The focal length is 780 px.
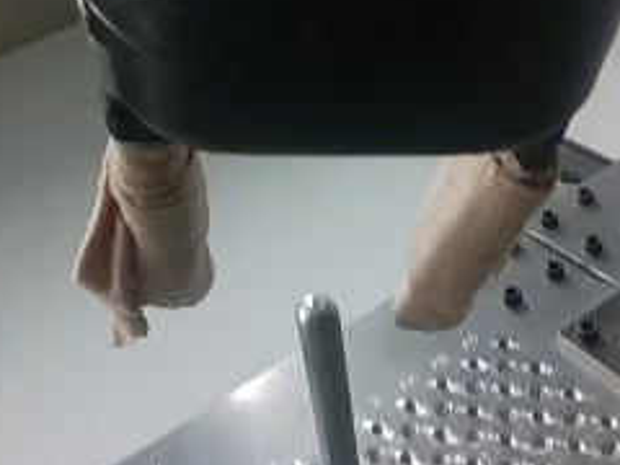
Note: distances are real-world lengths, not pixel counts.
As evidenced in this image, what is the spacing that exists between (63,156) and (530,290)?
64.73 inches

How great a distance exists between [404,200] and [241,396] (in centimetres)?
125.9

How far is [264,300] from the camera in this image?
143.4 cm

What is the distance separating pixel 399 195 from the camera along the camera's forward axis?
1634 mm

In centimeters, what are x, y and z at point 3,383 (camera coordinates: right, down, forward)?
(-52.8, 26.1, 133.4)

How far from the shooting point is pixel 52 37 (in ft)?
8.018

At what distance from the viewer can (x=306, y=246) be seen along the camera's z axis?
5.051ft

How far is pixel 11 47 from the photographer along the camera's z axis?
8.072 feet

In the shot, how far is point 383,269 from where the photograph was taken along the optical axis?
58.04 inches

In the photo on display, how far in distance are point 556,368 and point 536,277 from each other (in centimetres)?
6.1

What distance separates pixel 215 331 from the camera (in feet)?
4.551

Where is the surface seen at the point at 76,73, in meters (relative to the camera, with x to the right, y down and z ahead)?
(-0.670, -0.456, 2.222)

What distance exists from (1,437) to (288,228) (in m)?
0.661

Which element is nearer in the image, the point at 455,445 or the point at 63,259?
the point at 455,445

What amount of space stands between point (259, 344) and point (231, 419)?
3.214 feet

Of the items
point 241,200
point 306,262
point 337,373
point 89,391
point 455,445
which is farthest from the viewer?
point 241,200

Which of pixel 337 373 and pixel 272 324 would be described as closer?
pixel 337 373

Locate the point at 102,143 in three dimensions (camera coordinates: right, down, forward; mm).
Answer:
(-512, -220, 1911)

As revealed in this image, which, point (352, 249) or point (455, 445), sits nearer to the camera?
point (455, 445)

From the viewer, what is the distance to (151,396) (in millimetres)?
1284

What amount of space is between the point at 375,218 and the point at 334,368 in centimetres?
137.1

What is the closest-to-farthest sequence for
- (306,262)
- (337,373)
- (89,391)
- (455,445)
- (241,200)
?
(337,373)
(455,445)
(89,391)
(306,262)
(241,200)

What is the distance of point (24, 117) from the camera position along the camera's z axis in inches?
81.23
